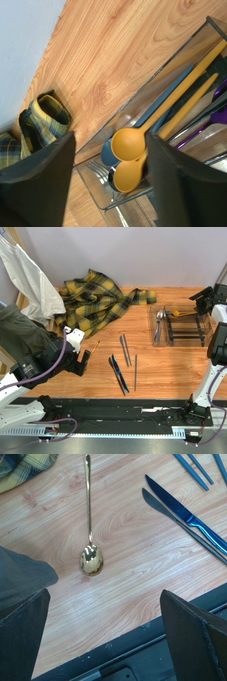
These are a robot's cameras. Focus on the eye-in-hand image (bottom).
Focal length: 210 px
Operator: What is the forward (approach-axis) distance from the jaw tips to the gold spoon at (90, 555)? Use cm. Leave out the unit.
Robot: 15.3
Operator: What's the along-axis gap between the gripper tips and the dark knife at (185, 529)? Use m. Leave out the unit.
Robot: 0.194
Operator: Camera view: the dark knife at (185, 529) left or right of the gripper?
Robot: right
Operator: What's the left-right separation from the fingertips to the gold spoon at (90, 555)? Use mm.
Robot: 25 to the left
